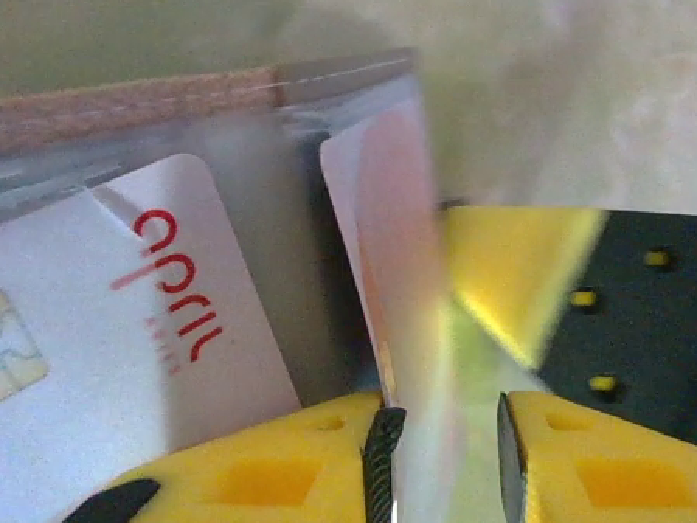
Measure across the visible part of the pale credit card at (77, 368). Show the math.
Actual span ≈ 2.9 cm
Endpoints: (18, 219), (119, 473)
Span in pixels = √((119 − 18)² + (473 − 219)²) = 273 px
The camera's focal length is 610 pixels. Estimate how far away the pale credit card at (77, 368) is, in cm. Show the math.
Distance = focal length × actual span / span in pixels = 610 × 2.9 / 273 = 6.5 cm
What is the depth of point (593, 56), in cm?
22.1
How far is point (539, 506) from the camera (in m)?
0.065
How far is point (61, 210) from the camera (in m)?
0.061
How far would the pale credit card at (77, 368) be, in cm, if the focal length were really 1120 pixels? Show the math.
Distance = focal length × actual span / span in pixels = 1120 × 2.9 / 273 = 11.9 cm
